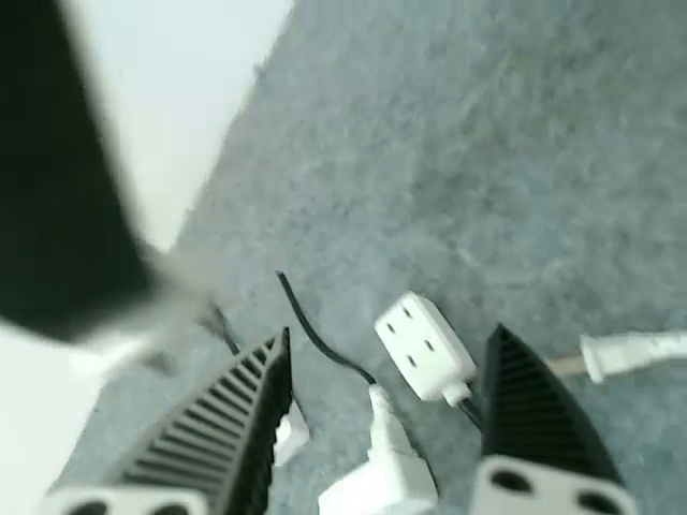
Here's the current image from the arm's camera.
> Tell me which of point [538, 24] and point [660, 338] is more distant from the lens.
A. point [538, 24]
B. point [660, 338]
A
